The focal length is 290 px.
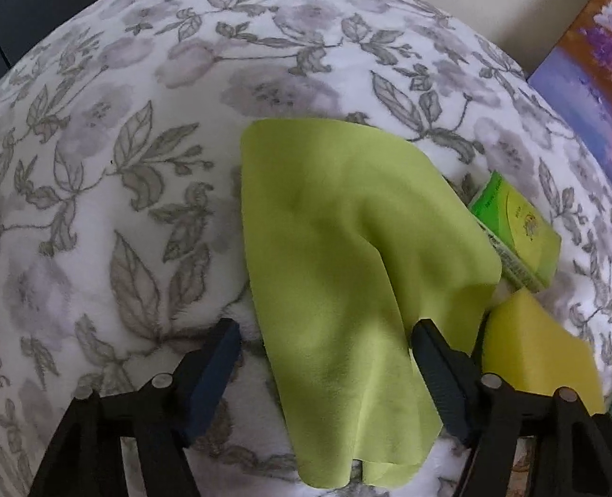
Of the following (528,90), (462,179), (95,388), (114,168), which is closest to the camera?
(95,388)

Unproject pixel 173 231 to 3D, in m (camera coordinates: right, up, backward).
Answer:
(-0.065, 0.008, -0.131)

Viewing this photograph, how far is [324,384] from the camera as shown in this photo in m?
0.11

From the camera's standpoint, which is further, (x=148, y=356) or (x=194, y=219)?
(x=194, y=219)

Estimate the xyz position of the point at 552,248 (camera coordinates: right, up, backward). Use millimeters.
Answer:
(141, 0, -122)

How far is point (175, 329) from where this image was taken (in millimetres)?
118

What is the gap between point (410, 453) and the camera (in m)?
0.09

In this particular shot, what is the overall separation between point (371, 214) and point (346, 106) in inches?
3.30

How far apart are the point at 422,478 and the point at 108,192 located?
228mm

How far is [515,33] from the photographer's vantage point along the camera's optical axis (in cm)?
22.3

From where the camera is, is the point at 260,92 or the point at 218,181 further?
the point at 260,92

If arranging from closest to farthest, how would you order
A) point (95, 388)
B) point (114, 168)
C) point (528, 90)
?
point (95, 388) < point (114, 168) < point (528, 90)

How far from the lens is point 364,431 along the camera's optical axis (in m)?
0.10

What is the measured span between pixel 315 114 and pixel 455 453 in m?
0.21

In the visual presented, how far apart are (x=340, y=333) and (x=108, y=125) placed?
0.615ft

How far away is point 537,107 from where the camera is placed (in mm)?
206

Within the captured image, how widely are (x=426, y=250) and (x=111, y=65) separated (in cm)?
26.9

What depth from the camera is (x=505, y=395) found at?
0.191 feet

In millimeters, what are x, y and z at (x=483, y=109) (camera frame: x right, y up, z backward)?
(143, 115, -186)

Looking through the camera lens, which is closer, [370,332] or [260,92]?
[370,332]

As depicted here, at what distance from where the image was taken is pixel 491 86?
7.90 inches

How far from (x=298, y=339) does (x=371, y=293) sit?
35 mm

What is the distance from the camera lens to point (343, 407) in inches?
4.04
